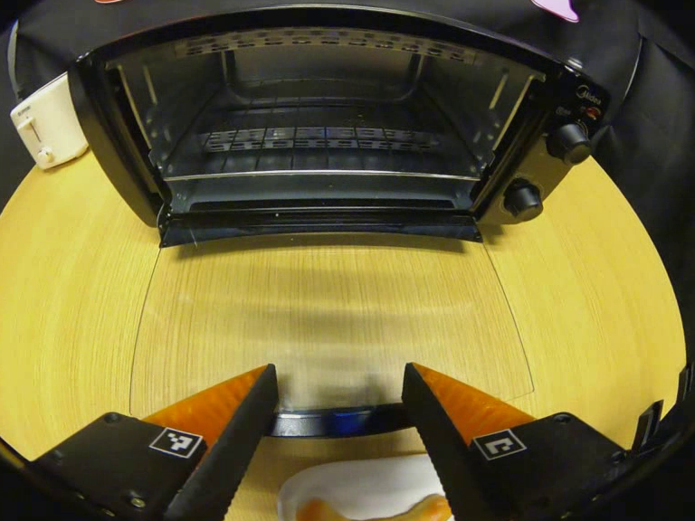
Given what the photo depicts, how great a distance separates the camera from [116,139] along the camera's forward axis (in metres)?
0.115

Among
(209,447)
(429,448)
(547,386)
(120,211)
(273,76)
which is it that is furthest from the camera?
(273,76)

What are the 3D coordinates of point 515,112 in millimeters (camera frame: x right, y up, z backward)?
(103, 103, -134)

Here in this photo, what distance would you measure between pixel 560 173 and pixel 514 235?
0.094m

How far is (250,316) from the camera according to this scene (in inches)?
7.36

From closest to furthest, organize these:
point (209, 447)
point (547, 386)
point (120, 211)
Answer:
1. point (209, 447)
2. point (547, 386)
3. point (120, 211)

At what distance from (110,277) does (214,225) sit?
11.6 centimetres

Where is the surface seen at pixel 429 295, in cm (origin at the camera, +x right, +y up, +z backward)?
(6.0, -2.9, -20.6)

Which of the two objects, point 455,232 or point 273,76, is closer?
point 455,232

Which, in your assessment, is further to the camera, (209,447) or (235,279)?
(235,279)

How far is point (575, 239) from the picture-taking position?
0.831 ft

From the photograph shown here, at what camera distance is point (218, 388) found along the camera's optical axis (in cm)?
11.6

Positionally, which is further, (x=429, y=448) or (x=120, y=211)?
(x=120, y=211)

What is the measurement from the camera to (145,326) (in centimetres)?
17.1

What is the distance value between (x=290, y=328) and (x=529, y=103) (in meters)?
0.225

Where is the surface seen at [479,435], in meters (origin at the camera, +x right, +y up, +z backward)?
(0.047, -0.071, -0.077)

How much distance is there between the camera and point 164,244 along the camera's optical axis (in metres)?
0.182

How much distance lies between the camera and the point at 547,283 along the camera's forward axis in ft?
0.720

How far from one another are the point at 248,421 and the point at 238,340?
84 millimetres

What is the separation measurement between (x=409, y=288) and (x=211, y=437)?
0.169 meters

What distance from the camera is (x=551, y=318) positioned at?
0.201m

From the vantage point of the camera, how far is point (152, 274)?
0.195 meters

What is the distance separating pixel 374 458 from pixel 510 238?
0.237 meters
